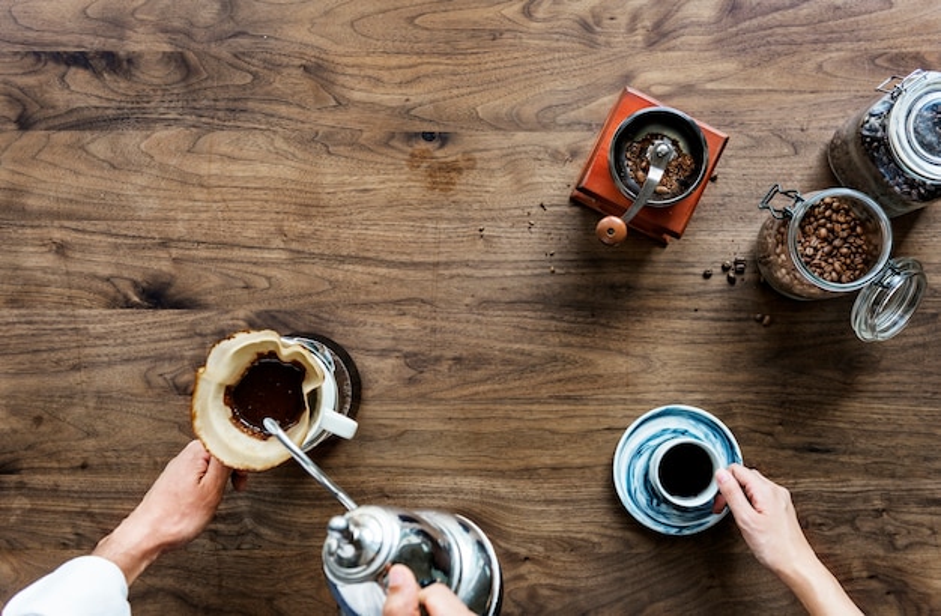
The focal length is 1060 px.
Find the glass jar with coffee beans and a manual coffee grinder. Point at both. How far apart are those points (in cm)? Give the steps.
Glass jar with coffee beans: at (839, 257), depth ≈ 106.1 cm
Manual coffee grinder: at (654, 166), depth ≈ 100.5 cm
Offset across the image ≈ 21.1 cm
Depth offset = 106.1 - 100.5 = 5.6 cm
Total distance = √(offset across the image² + depth offset²) = √(21.1² + 5.6²) = 21.8 cm
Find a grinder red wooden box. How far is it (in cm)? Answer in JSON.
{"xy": [617, 200], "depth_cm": 108.1}
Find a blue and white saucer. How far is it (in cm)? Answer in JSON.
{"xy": [641, 463], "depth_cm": 109.4}
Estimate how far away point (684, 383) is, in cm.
112.0
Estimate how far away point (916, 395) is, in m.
1.12
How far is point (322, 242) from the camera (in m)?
1.13
